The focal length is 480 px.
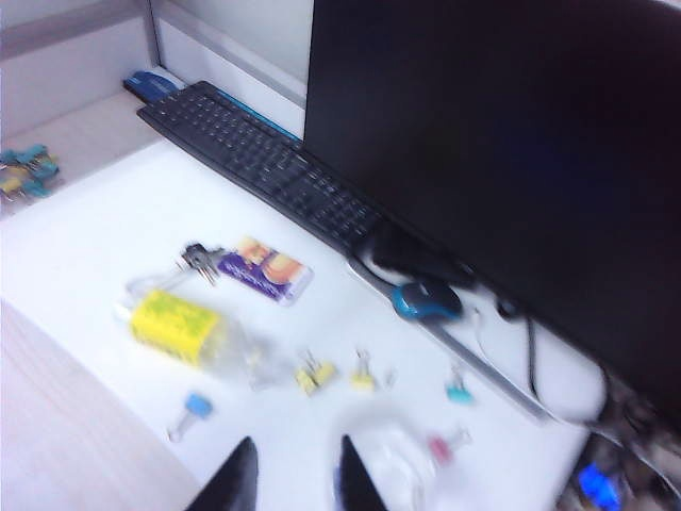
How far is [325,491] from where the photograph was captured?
484 mm

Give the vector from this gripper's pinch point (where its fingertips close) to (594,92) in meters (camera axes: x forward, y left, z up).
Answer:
(0.277, -0.199, 0.161)

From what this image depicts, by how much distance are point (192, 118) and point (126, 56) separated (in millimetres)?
230

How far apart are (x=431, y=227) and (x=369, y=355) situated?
171 millimetres

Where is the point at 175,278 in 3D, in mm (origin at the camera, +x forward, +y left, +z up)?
(615, 218, -31)

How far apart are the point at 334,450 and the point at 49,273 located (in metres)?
0.407

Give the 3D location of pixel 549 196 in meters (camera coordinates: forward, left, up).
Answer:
(0.446, -0.186, 0.053)

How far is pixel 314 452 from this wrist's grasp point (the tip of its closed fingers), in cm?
44.4

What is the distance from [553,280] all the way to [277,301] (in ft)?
1.061

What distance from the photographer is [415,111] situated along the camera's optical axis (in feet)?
1.622

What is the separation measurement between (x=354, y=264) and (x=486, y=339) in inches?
7.76

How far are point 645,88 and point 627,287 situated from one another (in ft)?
0.604

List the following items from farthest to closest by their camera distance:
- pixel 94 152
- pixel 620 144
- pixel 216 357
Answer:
pixel 94 152
pixel 216 357
pixel 620 144

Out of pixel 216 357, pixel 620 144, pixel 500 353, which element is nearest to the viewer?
pixel 620 144

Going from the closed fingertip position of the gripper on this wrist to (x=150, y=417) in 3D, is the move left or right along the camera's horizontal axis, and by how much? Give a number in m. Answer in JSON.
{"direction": "left", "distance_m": 0.194}

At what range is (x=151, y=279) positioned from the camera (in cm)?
61.1

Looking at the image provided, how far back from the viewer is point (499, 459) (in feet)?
1.730

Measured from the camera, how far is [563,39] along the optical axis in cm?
36.8

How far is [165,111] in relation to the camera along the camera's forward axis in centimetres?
79.3

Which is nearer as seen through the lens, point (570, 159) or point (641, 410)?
point (570, 159)

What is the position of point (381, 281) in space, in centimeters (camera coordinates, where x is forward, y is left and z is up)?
(64.7, -4.7, -3.7)

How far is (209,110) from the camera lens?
809 millimetres

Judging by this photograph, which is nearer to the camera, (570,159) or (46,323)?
(570,159)

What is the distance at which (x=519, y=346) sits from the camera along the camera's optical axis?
0.622 m

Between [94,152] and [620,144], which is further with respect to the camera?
[94,152]

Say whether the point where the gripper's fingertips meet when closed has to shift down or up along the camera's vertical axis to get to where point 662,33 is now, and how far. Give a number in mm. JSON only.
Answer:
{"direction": "up", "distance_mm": 185}

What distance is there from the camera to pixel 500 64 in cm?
40.9
